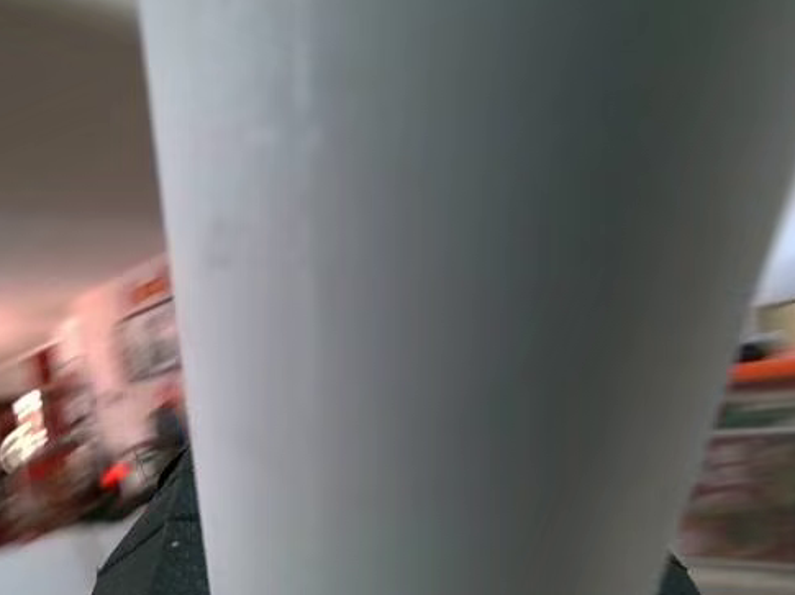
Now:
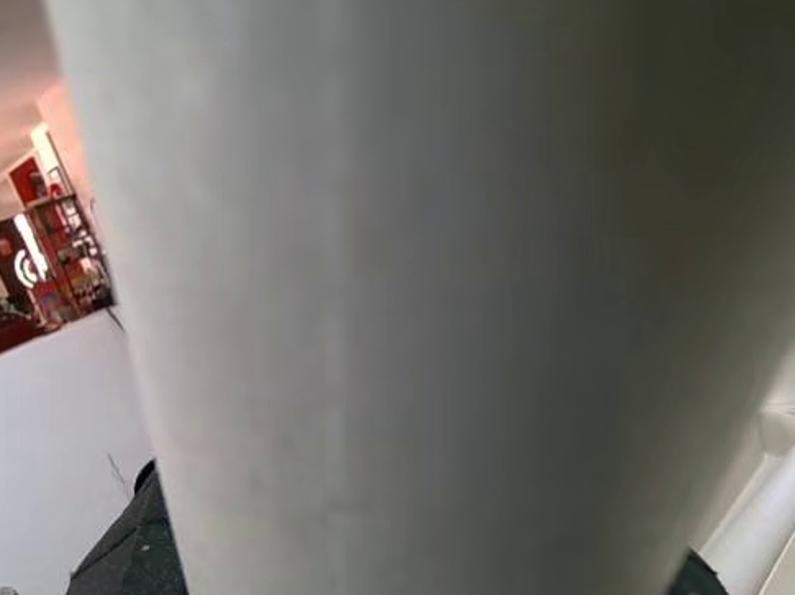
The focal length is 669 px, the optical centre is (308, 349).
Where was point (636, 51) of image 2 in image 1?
out of view
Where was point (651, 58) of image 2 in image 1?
out of view
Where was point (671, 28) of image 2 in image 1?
out of view
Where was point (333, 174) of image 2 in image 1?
out of view
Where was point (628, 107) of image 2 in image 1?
out of view
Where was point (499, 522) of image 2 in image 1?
out of view
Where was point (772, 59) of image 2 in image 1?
out of view
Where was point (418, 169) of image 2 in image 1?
out of view
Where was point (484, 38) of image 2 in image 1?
out of view
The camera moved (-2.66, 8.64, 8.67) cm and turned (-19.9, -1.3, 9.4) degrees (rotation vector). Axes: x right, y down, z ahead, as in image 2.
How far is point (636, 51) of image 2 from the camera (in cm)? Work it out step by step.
Same point in image 1: out of view, so can't triangulate
Depth ≈ 4.2 cm
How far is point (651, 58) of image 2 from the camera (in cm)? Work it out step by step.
Same point in image 1: out of view, so can't triangulate
Depth ≈ 4.2 cm
